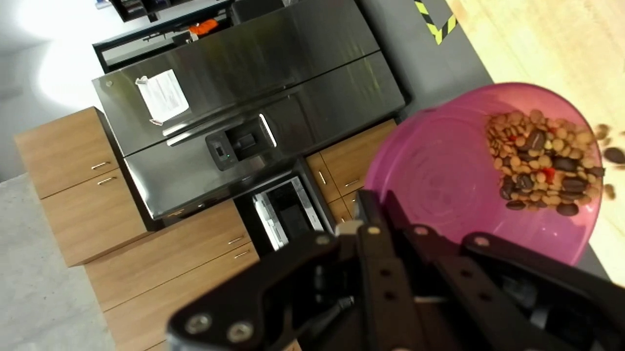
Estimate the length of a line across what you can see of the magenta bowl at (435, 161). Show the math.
True size ~ 11.1 cm
Edge pixels: (384, 143), (602, 184)
Size in pixels = sqrt((602 - 384)**2 + (184 - 143)**2) = 222 px
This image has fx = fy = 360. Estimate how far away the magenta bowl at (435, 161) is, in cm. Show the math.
Distance from the camera = focal length * true size / size in pixels = 360 * 11.1 / 222 = 18.0 cm
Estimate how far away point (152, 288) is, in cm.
227.9
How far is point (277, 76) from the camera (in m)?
2.239
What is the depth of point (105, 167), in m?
2.252
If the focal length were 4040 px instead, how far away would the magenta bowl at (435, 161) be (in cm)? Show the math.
Distance from the camera = focal length * true size / size in pixels = 4040 * 11.1 / 222 = 202.0 cm
